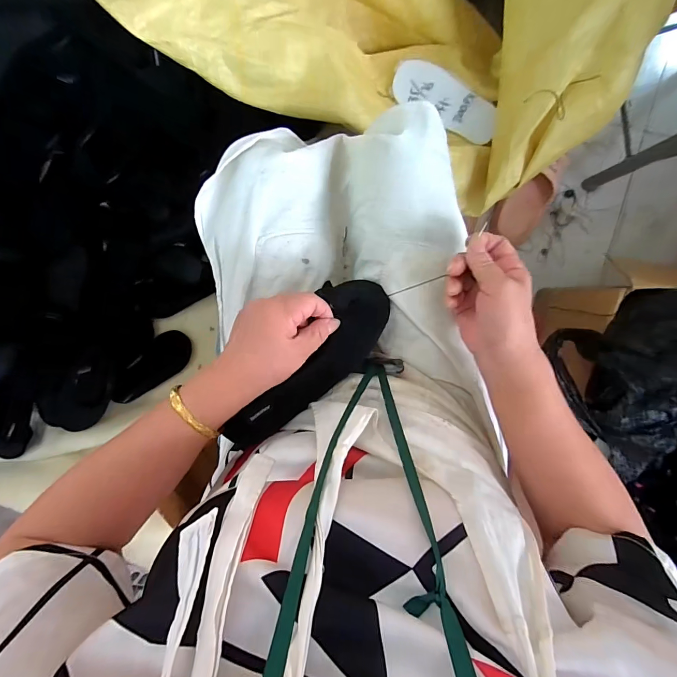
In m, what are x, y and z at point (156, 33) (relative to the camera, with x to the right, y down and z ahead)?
(-0.248, -0.417, 0.496)

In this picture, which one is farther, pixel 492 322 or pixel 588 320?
pixel 588 320

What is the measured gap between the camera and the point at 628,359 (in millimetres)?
510

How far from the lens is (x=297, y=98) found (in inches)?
21.47

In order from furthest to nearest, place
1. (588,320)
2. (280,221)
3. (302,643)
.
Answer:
(588,320), (280,221), (302,643)

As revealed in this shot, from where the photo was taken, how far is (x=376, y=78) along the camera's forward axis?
0.621 m

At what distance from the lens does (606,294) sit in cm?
59.0

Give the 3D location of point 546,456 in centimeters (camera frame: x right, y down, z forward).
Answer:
(18.7, 10.6, 32.7)

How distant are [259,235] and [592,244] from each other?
2.539ft

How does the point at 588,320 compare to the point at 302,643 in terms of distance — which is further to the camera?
the point at 588,320

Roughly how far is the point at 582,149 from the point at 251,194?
0.826 m

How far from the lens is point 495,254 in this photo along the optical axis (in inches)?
14.07

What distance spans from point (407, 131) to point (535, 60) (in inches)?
11.53

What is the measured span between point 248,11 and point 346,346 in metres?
0.537

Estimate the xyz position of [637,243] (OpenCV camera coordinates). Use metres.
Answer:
(0.660, -0.211, 0.802)

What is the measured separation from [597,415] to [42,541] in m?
0.668

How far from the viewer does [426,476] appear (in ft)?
0.856

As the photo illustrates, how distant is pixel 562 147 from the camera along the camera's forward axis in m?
0.563

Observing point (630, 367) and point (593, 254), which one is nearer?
point (630, 367)

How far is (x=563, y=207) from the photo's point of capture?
818mm

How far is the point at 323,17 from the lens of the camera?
625 millimetres

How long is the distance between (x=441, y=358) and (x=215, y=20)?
0.581m

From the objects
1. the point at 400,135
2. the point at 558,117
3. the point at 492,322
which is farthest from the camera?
the point at 558,117
